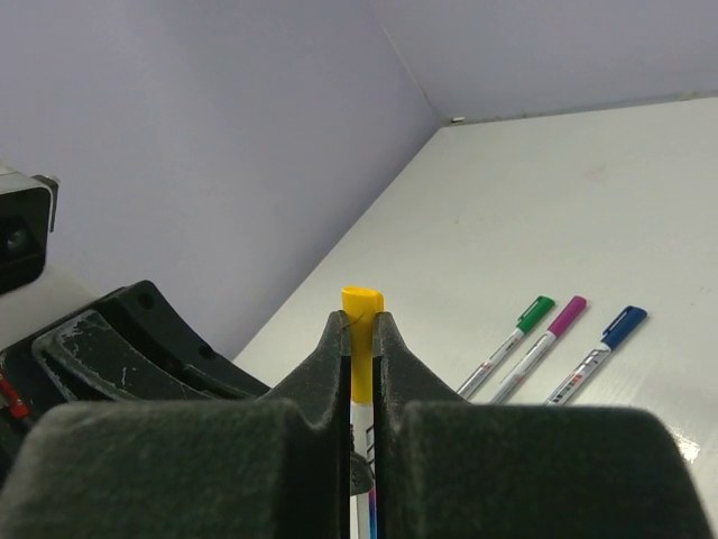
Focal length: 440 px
Depth of the point at (11, 307) from the viewer?
1) 0.155 meters
2) 0.102 meters
Answer: 1
From the viewpoint of this shot, is the point at (598, 239) under 1 meter away?
1) No
2) Yes
Answer: 2
Please determine how far apart the point at (421, 47) and the point at (366, 204) are.
1) 1.134 meters
2) 0.144 meters
3) 0.286 meters
4) 0.569 meters
Answer: 3
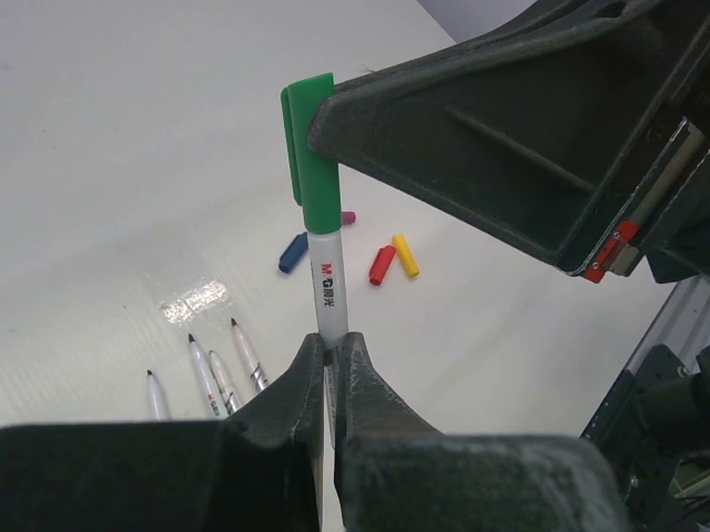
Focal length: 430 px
Depth of the point at (37, 149) from the viewer?
1) 0.319 meters
2) 0.468 meters
3) 0.218 meters
4) 0.686 meters
Answer: 1
From the viewpoint of this shot, is the point at (479, 330) under 0.71 meters away?
1) No
2) Yes
Answer: 2
Please determine how far apart the point at (546, 167) and the point at (621, 477) are.
1) 0.785 meters
2) 0.177 meters
3) 1.652 meters
4) 0.373 meters
Answer: 4
